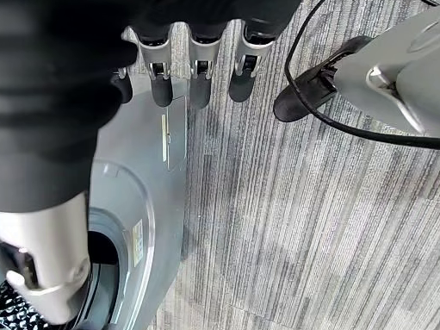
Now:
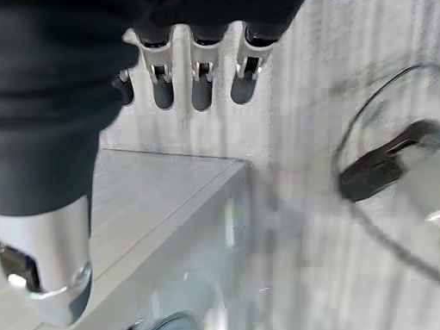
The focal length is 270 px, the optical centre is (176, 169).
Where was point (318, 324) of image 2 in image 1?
[245, 248]
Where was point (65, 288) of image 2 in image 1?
on the gripper
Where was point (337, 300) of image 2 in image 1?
[263, 223]
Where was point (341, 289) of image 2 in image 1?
[268, 213]
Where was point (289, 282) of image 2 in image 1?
[222, 209]
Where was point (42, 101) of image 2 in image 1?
on the gripper
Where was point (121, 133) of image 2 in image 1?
hidden
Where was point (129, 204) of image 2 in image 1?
hidden
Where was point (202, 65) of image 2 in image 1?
on the gripper
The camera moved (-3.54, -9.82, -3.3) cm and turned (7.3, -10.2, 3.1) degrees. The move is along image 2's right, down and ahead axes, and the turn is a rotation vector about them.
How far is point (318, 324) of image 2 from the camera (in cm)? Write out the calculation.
In image 1: (245, 248)
Lens distortion: small
Corrected for the turn = (245, 248) rotated by (-7.3, 10.2, -3.1) degrees = (310, 288)
Disparity in y = 288 − 324 = -36 px
Pixels from centre = 288 − 169 = 119 px
Depth = (focal length × move down − pixels from centre × move ahead) ÷ disparity = (270 × (-9.82) − 119 × (-3.3)) ÷ (-36) = (-2651.4 − (-392.7)) ÷ (-36) = -2258.7 ÷ (-36) = 62.7 cm
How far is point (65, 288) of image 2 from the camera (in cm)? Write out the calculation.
In image 1: it moves with the camera, so can't triangulate
Estimated depth ≈ 7.7 cm
